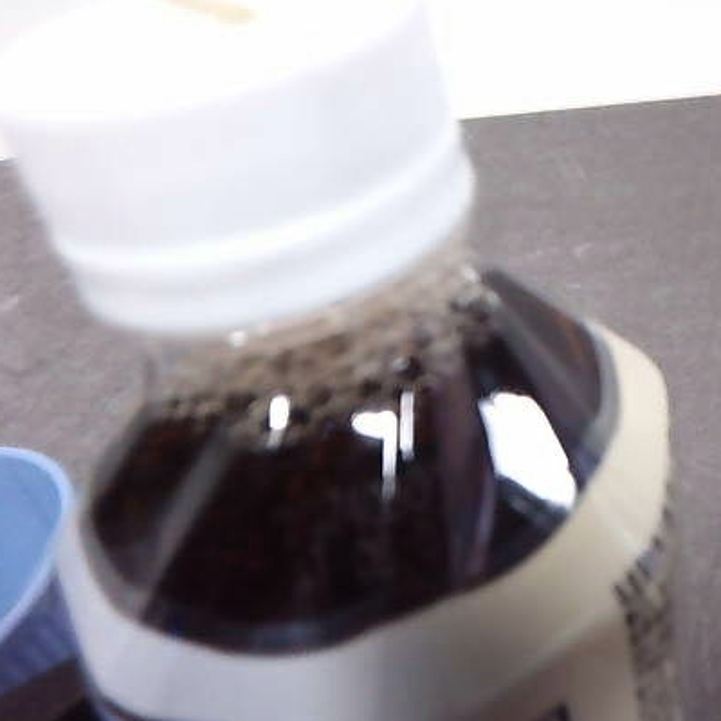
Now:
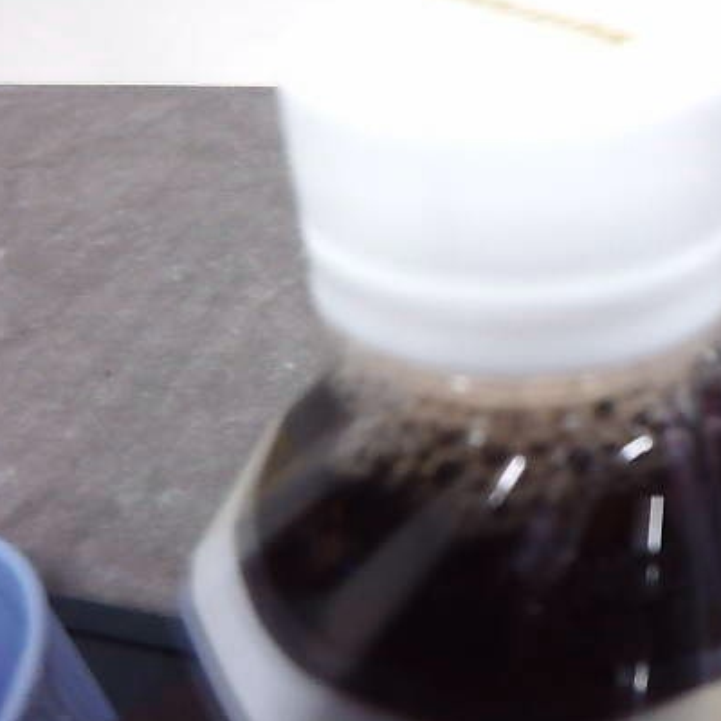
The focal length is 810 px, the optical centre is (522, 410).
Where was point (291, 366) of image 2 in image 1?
hidden
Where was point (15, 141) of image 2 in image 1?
[22, 206]
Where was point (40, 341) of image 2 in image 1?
[56, 369]
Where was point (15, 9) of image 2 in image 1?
[14, 89]
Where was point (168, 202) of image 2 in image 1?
hidden
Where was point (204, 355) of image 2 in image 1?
hidden
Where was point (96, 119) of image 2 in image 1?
hidden
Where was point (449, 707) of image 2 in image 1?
on the gripper
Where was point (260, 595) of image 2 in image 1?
on the gripper
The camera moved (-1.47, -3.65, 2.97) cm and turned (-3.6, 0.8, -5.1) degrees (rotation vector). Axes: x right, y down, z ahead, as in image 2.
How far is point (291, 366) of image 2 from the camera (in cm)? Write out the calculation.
In image 1: hidden, so can't triangulate
Estimated depth ≈ 36.4 cm
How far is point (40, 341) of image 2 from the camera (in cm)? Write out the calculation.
In image 1: (56, 369)
Lens distortion: small
Corrected for the turn = (56, 369) rotated by (3.6, -0.8, 5.1) degrees = (45, 275)
Parallax in y = 275 - 341 = -66 px
Pixels from centre = 275 - 410 = -135 px
Depth = (focal length · move down - pixels from centre · move ahead) / parallax = (810 · (-3.65) - (-135) · 2.97) / (-66) = (-2956.5 - (-400.95)) / (-66) = -2555.55 / (-66) = 38.7 cm
